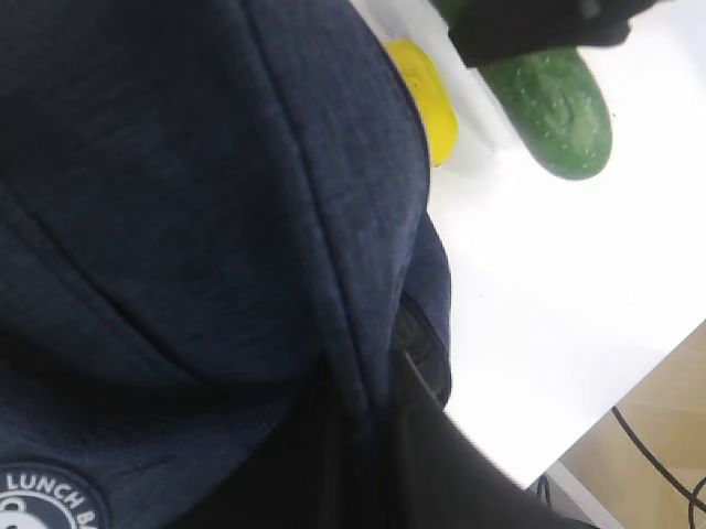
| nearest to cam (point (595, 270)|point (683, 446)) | point (595, 270) |
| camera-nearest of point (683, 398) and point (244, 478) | point (244, 478) |
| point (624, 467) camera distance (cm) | 130.0 |
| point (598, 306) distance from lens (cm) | 35.2 |
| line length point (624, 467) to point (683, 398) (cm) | 22.1 |
